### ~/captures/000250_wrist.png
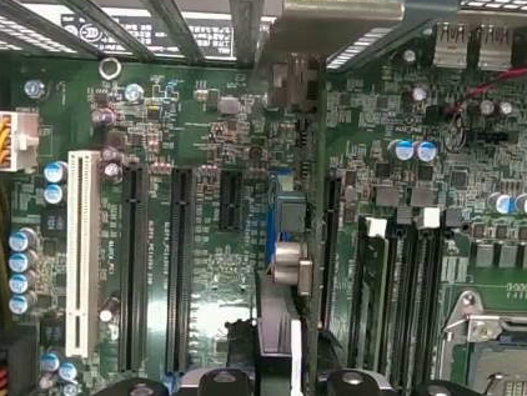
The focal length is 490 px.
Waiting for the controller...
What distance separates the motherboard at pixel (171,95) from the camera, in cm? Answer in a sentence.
Its depth is about 20.7 cm.

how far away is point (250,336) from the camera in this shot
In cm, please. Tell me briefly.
14.0 cm or so.

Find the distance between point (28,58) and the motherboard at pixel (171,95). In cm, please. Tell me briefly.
About 6.2 cm.

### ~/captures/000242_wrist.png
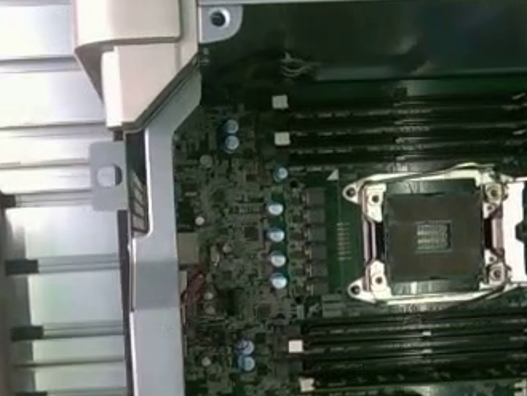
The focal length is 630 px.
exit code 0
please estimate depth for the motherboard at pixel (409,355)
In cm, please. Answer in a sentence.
Its depth is about 36.6 cm.

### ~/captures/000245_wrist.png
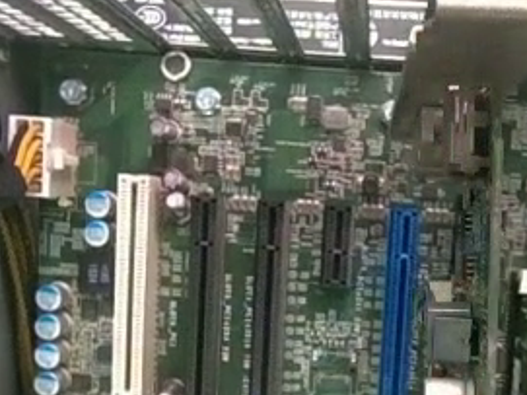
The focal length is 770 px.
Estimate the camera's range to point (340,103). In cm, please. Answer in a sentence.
Its depth is about 24.6 cm.

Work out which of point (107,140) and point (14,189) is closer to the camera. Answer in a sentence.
Point (14,189) is the nearer one.

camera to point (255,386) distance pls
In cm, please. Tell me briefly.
About 24.0 cm.

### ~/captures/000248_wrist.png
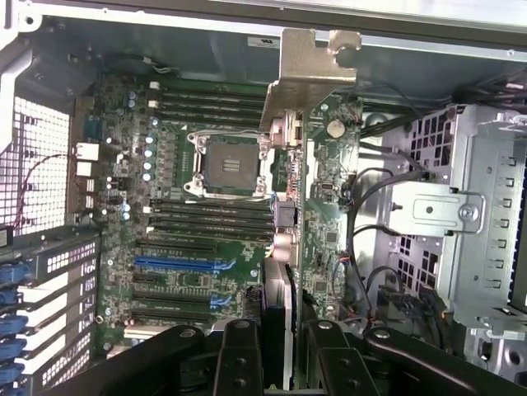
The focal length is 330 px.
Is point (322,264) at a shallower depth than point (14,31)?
Nope.

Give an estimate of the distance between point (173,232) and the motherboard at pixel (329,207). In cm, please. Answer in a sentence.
My estimate is 18.0 cm.

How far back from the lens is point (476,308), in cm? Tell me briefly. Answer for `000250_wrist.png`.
Approximately 22.2 cm.

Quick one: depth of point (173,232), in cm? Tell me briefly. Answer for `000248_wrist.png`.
Looks like 36.7 cm.

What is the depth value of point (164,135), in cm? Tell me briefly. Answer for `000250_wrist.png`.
Somewhere near 20.9 cm.

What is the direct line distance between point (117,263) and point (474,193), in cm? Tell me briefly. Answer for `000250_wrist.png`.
About 15.9 cm apart.

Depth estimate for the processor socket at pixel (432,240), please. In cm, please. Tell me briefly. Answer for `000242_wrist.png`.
37.4 cm, roughly.

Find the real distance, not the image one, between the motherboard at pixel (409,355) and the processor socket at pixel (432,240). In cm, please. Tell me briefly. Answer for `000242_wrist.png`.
Roughly 6.8 cm in a straight line.

